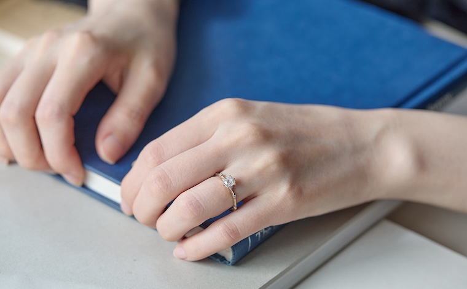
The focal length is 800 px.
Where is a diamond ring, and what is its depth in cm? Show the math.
Position in the image: (229, 186)
Edges: (221, 173), (236, 209)
Apparent size = sqrt((236 - 221)^2 + (209 - 173)^2) = 39 px
Physical size: about 1.8 cm
Distance = focal length * physical size / apparent size = 800 * 1.8 / 39 = 36.9 cm
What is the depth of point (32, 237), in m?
0.390
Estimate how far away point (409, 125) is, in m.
0.416
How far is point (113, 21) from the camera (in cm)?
46.7
